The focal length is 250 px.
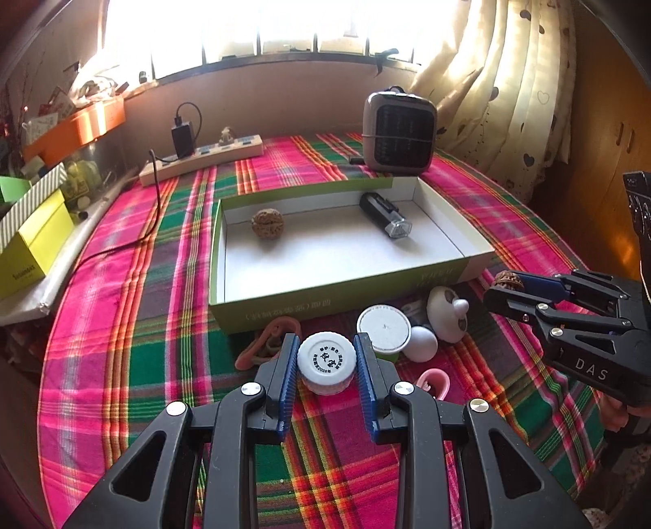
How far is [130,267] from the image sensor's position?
22.0 centimetres

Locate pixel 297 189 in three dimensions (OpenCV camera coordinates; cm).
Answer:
(-3.0, -9.4, 25.9)

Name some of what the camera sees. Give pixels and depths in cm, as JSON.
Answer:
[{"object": "small white round-capped bottle", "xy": [326, 361], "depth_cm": 10.6}, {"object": "black flashlight", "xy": [385, 216], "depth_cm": 24.7}, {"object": "green open box", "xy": [286, 309], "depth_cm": 16.5}]

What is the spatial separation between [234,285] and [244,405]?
0.147 metres

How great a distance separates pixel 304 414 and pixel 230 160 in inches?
17.29

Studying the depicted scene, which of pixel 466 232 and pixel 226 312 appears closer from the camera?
pixel 226 312

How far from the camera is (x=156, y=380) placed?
143 mm

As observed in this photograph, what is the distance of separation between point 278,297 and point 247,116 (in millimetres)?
568

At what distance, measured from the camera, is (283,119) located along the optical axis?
1.766ft

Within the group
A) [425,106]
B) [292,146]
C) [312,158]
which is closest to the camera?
[425,106]

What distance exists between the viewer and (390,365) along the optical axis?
93 millimetres

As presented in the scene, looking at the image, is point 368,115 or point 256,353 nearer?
point 256,353

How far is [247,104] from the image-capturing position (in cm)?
49.0

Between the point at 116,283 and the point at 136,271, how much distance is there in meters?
0.029

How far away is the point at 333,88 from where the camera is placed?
1.659ft

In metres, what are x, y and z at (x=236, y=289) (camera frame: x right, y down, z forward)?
(-0.074, 0.011, 0.199)

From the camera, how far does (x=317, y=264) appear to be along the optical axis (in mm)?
223

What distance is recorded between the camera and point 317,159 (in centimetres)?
40.8
